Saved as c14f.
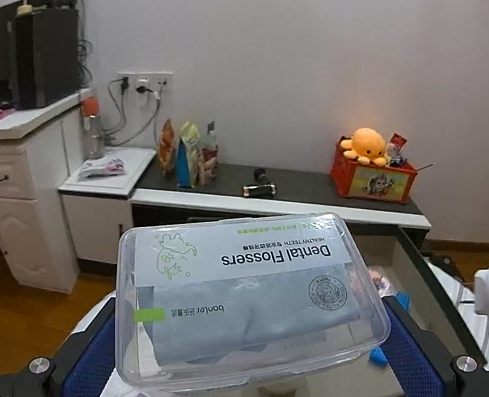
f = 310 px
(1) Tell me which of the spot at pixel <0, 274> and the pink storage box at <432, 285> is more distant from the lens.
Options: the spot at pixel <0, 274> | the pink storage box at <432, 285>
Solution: the spot at pixel <0, 274>
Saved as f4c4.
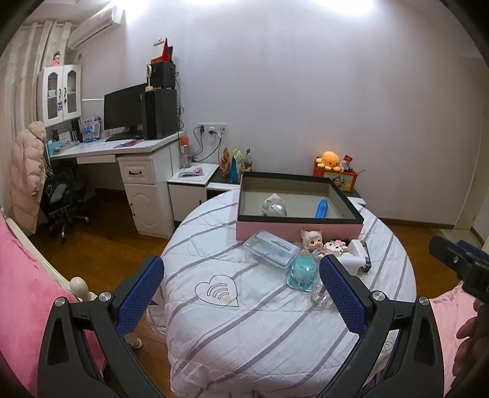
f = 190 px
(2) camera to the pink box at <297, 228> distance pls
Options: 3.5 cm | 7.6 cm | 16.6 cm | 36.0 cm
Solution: 36.0 cm
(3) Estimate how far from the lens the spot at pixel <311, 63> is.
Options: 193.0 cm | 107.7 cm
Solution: 107.7 cm
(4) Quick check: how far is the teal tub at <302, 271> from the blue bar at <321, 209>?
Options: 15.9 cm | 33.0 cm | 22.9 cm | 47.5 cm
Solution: 22.9 cm
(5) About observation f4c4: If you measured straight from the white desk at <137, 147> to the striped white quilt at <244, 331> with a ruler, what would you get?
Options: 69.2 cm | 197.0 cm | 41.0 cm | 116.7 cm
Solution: 116.7 cm
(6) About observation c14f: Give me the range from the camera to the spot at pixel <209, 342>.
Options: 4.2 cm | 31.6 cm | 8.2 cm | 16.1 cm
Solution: 8.2 cm
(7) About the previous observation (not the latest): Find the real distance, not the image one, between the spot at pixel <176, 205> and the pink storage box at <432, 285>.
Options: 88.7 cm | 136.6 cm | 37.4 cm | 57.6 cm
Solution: 88.7 cm
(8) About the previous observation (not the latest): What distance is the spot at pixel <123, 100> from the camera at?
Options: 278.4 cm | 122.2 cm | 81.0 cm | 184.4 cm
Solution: 122.2 cm
